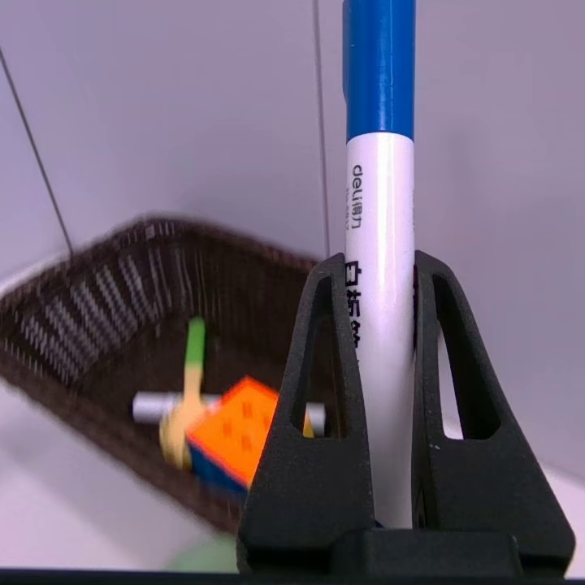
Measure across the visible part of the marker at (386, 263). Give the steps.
Physical size ≈ 1.5 cm
Opposite edges: (346, 263), (413, 263)
Size in pixels = 413 − 346 = 67 px
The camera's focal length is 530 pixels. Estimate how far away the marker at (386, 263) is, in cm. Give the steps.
Depth = focal length × physical size / size in pixels = 530 × 1.5 / 67 = 11.9 cm
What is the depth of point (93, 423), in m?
0.291
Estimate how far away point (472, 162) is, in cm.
29.3
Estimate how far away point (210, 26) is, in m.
0.356
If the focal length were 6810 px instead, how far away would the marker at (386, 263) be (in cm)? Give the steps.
Depth = focal length × physical size / size in pixels = 6810 × 1.5 / 67 = 152.5 cm
